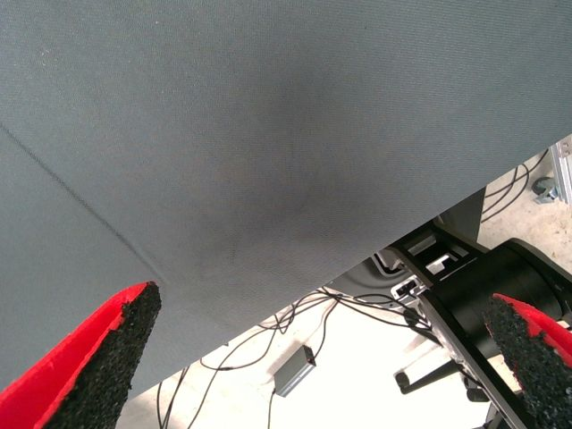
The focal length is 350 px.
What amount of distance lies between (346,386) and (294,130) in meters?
1.601

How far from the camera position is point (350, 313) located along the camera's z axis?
1380 millimetres

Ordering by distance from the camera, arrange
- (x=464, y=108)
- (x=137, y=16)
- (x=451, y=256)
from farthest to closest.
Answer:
(x=451, y=256) → (x=464, y=108) → (x=137, y=16)

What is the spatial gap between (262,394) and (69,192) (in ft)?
4.944

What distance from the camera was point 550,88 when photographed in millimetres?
211

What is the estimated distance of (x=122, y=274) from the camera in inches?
8.31

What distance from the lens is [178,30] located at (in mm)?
163

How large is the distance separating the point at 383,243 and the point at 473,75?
0.115 m

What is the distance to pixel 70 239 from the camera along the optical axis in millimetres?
196

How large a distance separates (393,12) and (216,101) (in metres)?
0.102

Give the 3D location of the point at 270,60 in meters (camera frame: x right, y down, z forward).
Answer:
(-0.011, -0.080, 0.176)

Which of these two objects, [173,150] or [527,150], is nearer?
[173,150]

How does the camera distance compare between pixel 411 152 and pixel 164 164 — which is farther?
pixel 411 152

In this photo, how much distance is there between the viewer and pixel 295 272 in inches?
9.20

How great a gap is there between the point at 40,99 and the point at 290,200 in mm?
137

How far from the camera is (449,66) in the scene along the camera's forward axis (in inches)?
7.65

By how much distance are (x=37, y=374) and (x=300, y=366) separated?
1456 millimetres

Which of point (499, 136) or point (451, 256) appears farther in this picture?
point (451, 256)

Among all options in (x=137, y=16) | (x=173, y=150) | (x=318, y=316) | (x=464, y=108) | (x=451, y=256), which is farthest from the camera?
(x=318, y=316)

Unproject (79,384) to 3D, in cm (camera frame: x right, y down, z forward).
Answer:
(-3.9, 3.1, 6.3)

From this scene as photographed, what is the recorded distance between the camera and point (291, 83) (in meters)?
0.183

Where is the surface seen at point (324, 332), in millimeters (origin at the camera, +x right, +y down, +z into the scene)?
(132, 459, 1399)

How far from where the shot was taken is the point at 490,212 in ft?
4.352
